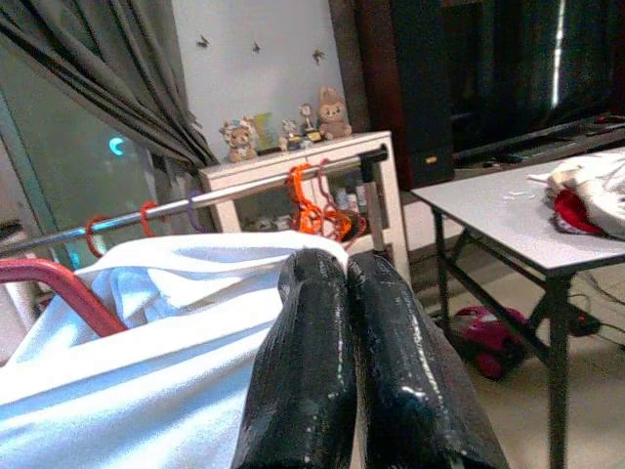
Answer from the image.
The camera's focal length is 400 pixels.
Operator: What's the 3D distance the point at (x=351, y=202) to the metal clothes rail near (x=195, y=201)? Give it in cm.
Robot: 79.9 cm
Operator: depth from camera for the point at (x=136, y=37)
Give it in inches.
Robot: 47.1 in
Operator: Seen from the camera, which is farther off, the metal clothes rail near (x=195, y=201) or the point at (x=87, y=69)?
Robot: The point at (x=87, y=69)
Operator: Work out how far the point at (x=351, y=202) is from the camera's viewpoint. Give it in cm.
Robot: 134.8 cm
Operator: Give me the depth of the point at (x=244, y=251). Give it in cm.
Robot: 14.2 cm
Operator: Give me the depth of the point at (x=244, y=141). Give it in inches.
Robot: 52.9 in
